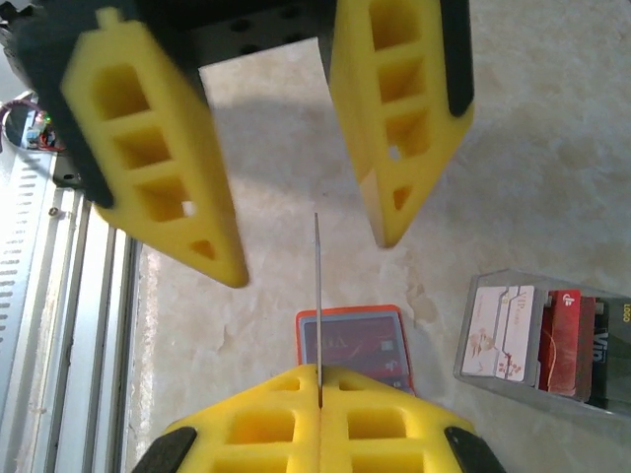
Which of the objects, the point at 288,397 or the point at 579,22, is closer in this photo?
the point at 288,397

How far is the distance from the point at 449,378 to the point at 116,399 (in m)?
0.30

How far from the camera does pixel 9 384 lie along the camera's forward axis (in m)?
0.34

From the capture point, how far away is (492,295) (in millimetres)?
369

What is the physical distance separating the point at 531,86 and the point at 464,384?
15.85 inches

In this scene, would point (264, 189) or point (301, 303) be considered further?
point (264, 189)

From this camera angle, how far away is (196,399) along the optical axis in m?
0.34

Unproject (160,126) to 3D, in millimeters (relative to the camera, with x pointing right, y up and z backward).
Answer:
(-33, 24, -83)

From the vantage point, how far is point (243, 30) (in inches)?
4.65

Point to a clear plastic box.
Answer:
(547, 340)

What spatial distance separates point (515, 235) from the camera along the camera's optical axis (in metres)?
0.42

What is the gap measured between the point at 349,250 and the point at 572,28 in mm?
495

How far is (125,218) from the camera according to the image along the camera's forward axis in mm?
88

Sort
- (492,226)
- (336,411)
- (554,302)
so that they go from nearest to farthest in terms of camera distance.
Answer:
1. (336,411)
2. (554,302)
3. (492,226)

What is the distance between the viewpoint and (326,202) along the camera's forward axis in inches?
16.76

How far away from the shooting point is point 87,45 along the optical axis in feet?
0.25

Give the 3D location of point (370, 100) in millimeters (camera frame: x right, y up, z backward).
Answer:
(12, 32, -87)

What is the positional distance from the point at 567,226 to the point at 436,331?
20.2cm
